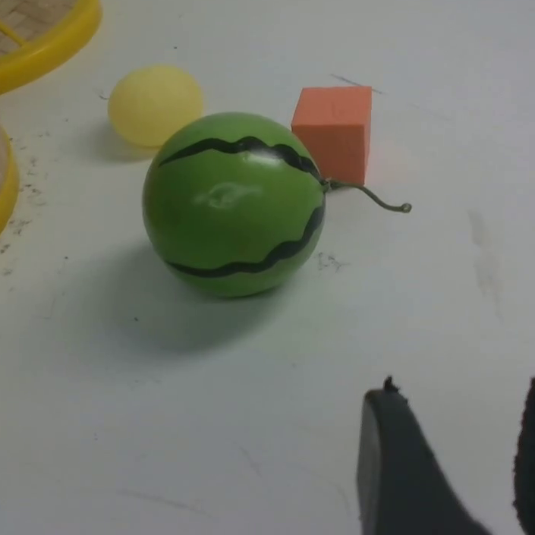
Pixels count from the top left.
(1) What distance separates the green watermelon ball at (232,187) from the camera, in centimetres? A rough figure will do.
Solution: ~26 centimetres
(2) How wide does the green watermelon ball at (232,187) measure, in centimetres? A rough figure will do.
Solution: ~7 centimetres
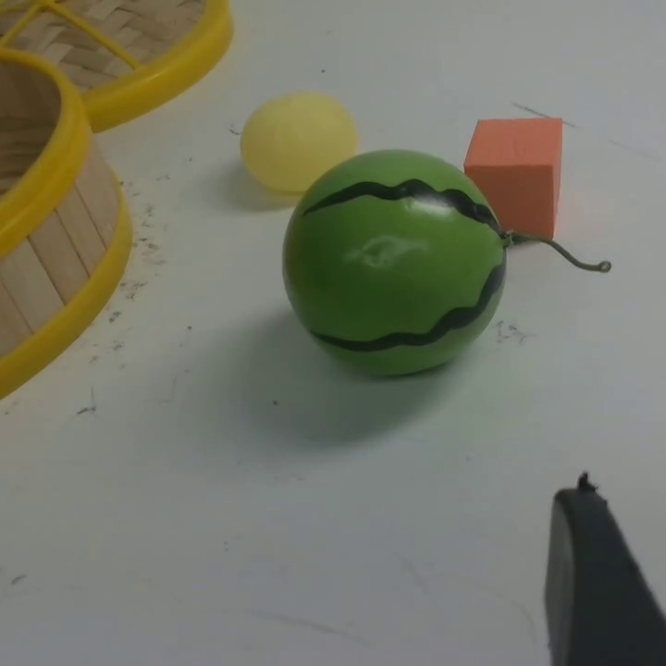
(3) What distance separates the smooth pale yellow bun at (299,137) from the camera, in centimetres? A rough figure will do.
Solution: ~38 centimetres
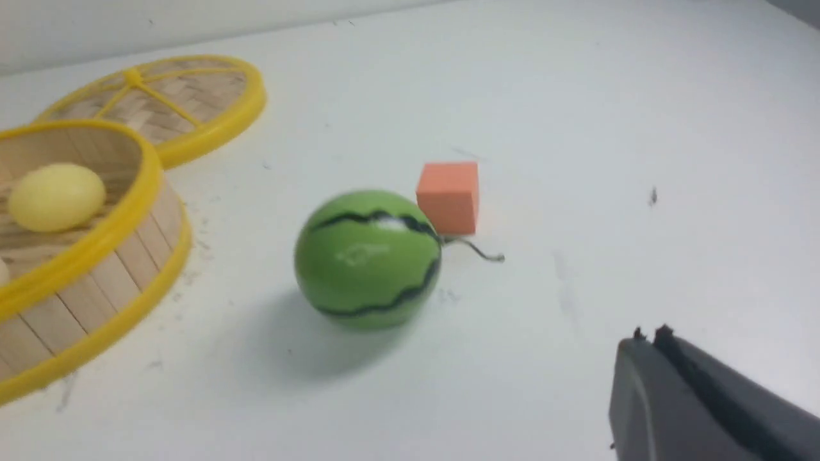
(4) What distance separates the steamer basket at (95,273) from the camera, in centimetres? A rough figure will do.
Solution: ~31 centimetres
